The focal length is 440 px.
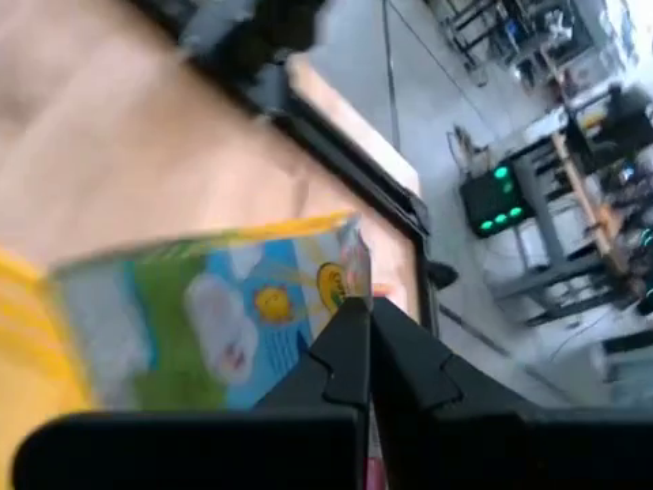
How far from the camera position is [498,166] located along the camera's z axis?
3.610 metres

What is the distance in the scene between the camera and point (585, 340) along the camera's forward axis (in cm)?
411.6

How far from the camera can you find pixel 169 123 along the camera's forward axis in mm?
409

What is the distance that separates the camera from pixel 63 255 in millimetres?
289

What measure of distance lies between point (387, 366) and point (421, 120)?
153.88 inches

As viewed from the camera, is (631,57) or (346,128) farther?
(631,57)

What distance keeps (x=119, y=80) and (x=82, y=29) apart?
0.174 ft

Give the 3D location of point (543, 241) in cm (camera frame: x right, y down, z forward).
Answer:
(160.4, -2.5, 324.4)

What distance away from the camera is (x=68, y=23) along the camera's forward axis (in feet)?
1.218

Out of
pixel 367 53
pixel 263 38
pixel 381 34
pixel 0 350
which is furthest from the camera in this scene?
pixel 381 34

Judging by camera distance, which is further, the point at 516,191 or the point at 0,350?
the point at 516,191

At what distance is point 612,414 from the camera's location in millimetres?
36

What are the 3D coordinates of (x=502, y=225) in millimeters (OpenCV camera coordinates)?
(1388, -156, 3465)

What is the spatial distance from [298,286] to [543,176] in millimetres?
3822

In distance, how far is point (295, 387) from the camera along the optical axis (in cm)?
6.3

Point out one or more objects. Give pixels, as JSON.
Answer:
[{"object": "yellow-and-green crayon box", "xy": [210, 320]}]

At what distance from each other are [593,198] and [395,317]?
3.697 metres

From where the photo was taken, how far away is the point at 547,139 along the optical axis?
145.95 inches
